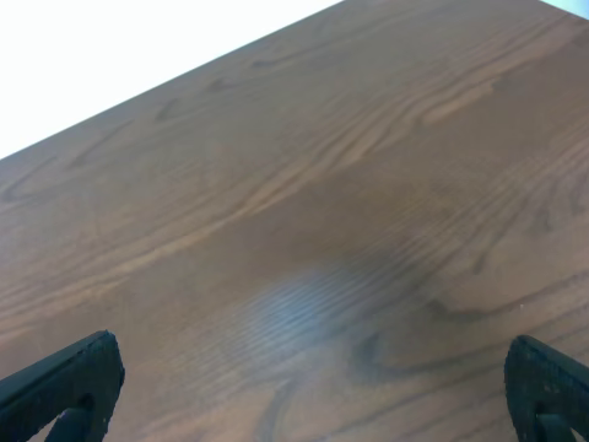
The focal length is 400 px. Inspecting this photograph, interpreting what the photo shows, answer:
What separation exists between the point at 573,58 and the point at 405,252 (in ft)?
1.117

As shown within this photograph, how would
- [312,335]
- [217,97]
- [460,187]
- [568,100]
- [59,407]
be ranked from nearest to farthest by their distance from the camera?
[59,407]
[312,335]
[460,187]
[568,100]
[217,97]

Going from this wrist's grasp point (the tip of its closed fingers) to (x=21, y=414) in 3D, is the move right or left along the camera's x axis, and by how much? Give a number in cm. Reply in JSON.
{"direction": "left", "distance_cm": 4.8}

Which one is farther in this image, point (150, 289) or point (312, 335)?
point (150, 289)

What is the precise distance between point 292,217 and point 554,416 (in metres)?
0.350

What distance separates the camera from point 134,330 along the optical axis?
385 mm

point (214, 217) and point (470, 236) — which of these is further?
point (214, 217)

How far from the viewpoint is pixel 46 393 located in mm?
72

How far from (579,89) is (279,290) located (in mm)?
401

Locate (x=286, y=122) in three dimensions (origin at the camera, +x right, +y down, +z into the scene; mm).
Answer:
(-10, -129, 521)

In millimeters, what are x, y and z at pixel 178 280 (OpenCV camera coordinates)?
(-117, 60, 409)

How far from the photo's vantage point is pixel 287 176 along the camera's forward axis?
460mm

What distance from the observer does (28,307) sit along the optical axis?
435 mm

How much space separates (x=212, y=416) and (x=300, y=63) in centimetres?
48.7

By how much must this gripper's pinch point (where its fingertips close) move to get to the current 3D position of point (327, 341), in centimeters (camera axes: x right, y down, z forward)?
(2.4, 6.6, 23.6)

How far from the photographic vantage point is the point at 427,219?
0.379 metres

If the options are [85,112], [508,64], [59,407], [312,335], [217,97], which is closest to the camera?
[59,407]

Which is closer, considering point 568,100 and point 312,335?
point 312,335

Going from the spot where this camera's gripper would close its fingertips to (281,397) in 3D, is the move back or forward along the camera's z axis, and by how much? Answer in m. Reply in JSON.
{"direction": "forward", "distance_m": 0.219}

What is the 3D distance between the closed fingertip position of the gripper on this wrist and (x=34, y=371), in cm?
5.5

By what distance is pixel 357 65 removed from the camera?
0.560 meters

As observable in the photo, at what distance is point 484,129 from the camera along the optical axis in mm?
429

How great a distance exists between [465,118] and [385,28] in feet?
0.790

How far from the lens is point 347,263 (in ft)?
1.221

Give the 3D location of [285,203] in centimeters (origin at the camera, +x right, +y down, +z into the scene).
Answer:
(-0.9, -1.9, 43.6)

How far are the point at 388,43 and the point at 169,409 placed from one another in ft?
1.760

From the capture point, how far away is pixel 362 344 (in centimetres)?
32.2
